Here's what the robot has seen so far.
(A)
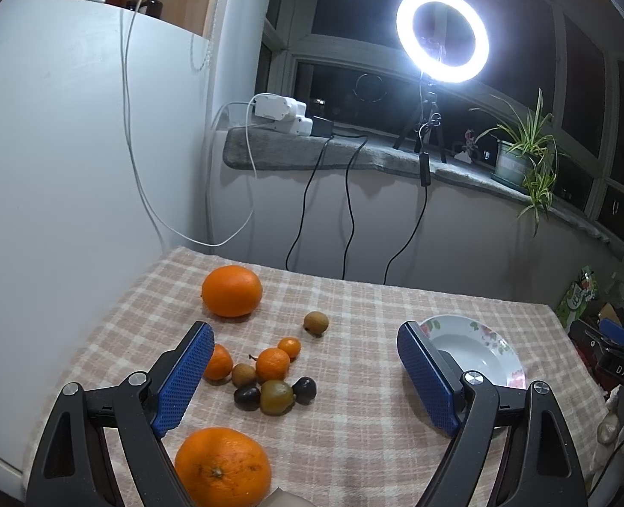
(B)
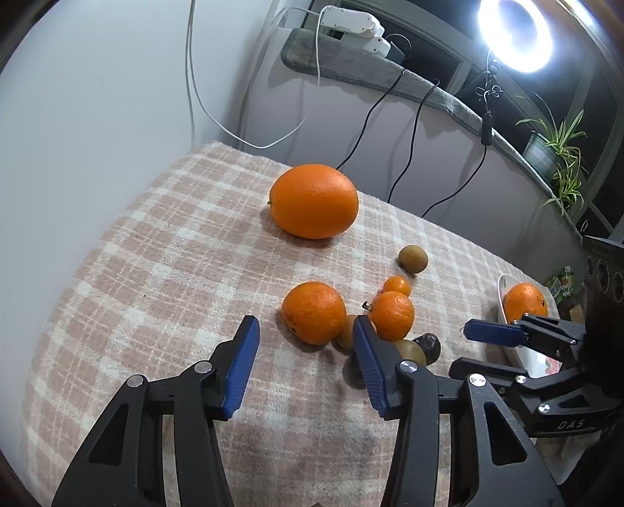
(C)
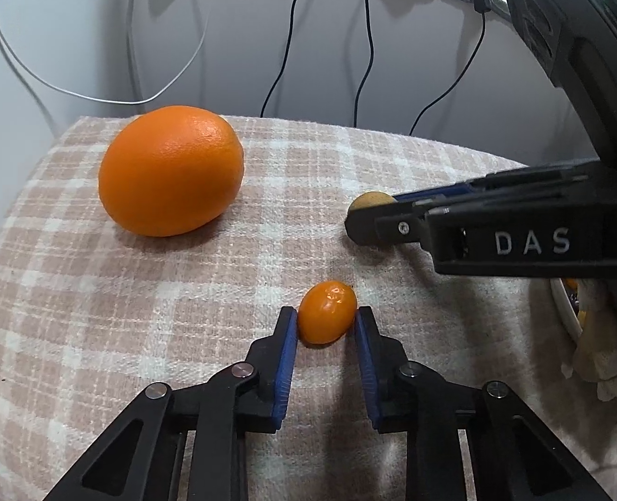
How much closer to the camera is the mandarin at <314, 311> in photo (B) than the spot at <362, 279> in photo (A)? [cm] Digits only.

51.1

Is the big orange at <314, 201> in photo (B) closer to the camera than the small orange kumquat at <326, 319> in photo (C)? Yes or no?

no

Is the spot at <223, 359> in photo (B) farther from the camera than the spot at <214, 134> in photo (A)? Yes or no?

no

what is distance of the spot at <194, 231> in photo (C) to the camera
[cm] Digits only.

14.6

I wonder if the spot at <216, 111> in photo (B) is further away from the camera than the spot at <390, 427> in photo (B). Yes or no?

yes

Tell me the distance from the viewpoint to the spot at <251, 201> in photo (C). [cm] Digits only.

16.4

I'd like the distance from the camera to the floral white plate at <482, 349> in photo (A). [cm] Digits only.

29.5

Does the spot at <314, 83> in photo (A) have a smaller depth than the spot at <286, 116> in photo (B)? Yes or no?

no

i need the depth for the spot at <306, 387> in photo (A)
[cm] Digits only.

23.1

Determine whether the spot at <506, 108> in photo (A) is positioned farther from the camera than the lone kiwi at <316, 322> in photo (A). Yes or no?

yes

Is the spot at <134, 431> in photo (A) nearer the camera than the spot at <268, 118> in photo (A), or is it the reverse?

spot at <134, 431> in photo (A)

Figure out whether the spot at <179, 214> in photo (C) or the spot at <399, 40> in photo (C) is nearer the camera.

spot at <179, 214> in photo (C)

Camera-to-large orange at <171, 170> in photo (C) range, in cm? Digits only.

10.8

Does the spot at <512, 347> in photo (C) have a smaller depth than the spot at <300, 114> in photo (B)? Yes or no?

yes

